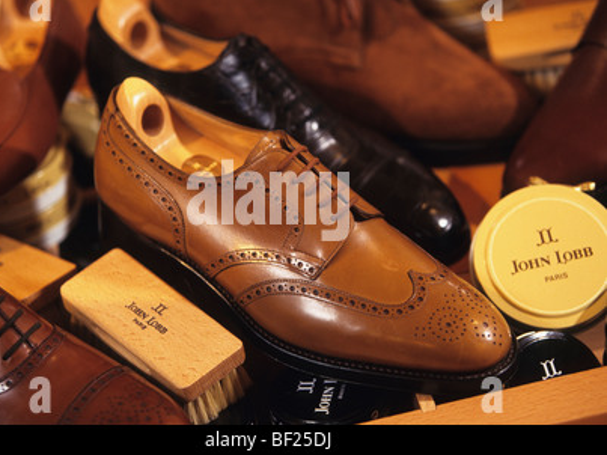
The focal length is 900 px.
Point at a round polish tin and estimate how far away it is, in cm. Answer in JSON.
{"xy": [550, 357], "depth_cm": 52.3}
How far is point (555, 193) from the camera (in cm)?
54.8
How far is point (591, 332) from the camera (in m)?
0.550
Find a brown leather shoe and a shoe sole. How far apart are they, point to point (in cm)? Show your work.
Brown leather shoe: at (291, 253), depth: about 50.4 cm
Shoe sole: at (271, 342), depth: about 51.5 cm
Difference in the image plane: about 5.3 cm
Depth difference = 51.5 - 50.4 = 1.1 cm
Straight-line distance = sqrt(difference in the image plane^2 + depth difference^2) = sqrt(5.3^2 + 1.1^2) = 5.4 cm
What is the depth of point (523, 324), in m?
0.536
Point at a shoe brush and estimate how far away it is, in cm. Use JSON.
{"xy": [158, 333], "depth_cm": 51.0}
